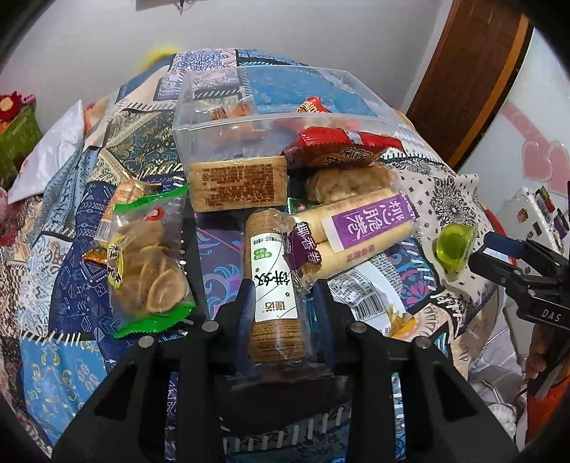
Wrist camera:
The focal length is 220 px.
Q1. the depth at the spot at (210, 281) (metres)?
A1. 0.147 metres.

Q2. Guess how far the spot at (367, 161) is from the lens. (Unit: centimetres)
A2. 16.3 centimetres.

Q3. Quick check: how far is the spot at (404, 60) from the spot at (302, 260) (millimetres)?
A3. 2132 millimetres.

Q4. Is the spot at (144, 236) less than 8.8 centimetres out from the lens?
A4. No.

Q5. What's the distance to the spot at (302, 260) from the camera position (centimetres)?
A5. 12.1 centimetres.

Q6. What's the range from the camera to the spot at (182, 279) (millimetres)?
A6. 127 millimetres.

